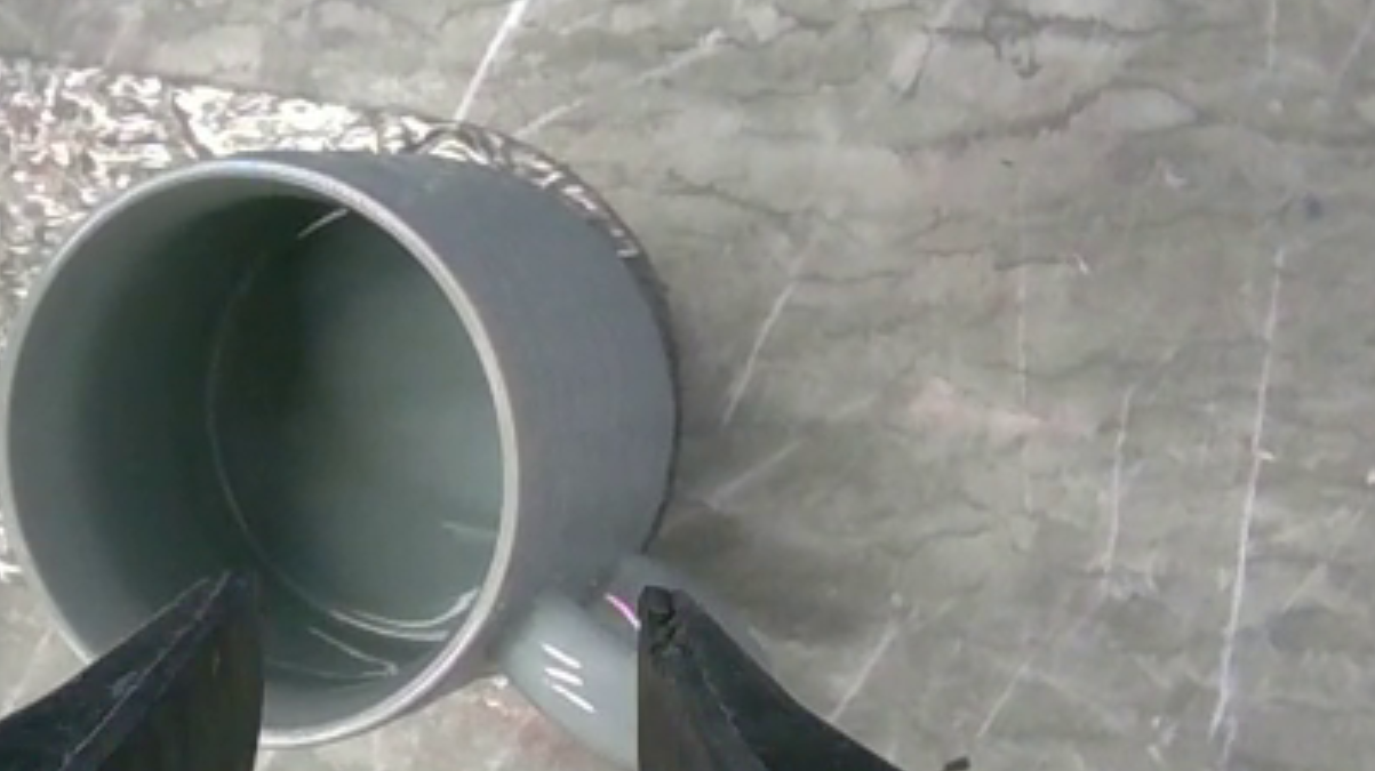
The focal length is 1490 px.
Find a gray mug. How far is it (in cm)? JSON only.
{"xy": [344, 347], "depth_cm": 30.6}
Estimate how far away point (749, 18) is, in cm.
28.7
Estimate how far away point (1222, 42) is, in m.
0.264
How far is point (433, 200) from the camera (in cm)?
23.4
